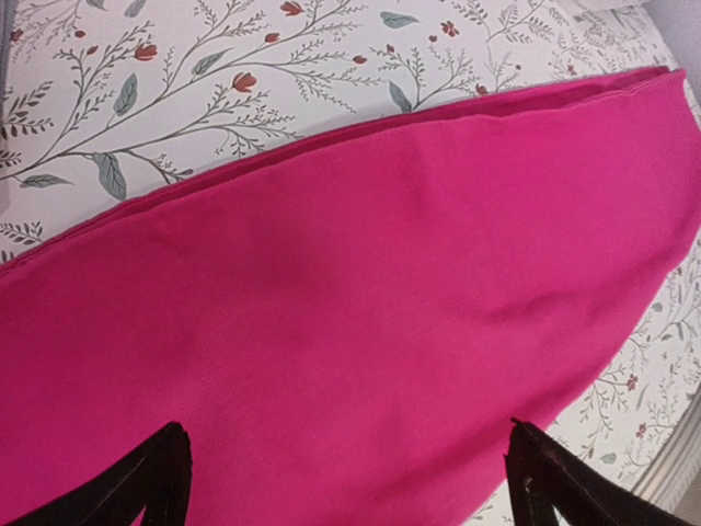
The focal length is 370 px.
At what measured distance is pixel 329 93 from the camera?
0.728 feet

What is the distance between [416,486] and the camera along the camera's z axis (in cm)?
19.5

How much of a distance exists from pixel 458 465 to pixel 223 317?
0.549 ft

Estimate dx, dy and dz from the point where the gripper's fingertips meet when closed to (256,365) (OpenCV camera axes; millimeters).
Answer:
(-46, 3, 88)

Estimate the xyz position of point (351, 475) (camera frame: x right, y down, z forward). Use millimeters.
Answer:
(2, 122, 186)

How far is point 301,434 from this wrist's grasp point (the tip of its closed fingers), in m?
0.101

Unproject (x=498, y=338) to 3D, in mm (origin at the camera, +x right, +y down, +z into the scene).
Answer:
(95, 50, 219)

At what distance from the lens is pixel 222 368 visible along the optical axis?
17.7cm

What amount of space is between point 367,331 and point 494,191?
0.405ft

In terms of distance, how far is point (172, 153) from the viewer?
0.194 m

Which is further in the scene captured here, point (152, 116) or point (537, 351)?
point (537, 351)

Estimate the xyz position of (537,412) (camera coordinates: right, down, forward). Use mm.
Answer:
(133, 108, 224)

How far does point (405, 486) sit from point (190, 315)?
0.158 m

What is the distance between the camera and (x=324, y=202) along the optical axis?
19.9cm

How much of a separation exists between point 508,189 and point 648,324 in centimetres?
22.0

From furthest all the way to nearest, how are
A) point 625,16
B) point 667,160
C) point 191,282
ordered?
1. point 625,16
2. point 667,160
3. point 191,282

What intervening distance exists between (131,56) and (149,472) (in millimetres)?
240

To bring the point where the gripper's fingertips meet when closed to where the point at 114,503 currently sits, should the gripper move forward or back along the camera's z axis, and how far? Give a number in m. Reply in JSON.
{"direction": "back", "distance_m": 0.039}

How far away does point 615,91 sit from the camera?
29.1 centimetres

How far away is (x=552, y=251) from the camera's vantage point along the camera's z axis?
0.240 metres

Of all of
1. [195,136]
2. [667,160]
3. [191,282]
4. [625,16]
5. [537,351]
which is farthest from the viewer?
[625,16]

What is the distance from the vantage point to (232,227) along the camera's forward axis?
0.608 feet

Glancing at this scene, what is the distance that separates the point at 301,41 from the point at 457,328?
21.1 cm

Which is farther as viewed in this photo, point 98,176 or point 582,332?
point 582,332

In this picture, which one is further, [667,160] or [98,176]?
[667,160]

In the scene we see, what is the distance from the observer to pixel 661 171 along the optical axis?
0.981 feet

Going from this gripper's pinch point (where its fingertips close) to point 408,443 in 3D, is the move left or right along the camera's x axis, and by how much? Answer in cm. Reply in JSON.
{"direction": "right", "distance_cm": 3.5}
